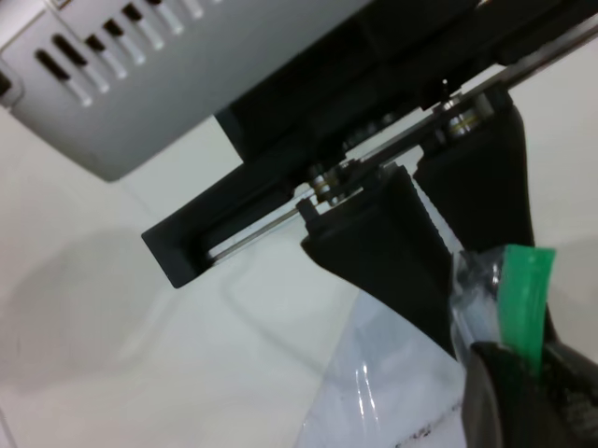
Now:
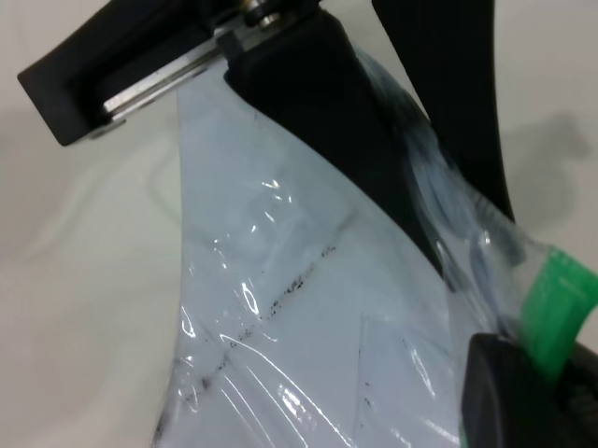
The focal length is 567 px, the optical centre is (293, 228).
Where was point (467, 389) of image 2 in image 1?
on the gripper
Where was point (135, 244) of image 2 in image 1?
[219, 358]
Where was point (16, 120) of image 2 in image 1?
[118, 245]
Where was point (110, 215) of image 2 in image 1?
[198, 330]
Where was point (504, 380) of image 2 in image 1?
on the gripper
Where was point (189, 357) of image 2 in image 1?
out of view
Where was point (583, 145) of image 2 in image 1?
out of view
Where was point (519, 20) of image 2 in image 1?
[578, 146]
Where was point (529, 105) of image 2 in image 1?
[596, 226]
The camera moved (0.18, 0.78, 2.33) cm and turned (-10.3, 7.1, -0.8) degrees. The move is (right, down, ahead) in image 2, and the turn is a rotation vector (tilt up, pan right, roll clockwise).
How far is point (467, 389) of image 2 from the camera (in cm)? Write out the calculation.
Same point in image 1: it moves with the camera, so can't triangulate
Depth ~ 12.4 cm
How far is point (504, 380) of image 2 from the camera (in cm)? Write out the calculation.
Same point in image 1: it moves with the camera, so can't triangulate
Depth ~ 10.5 cm
